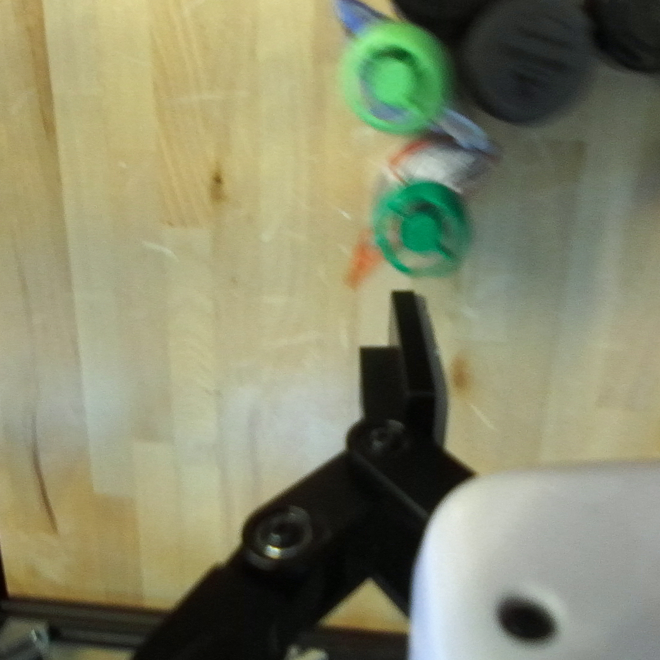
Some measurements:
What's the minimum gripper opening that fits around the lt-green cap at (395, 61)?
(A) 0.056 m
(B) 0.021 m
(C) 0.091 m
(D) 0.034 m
D
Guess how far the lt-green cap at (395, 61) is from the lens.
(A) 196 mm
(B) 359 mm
A
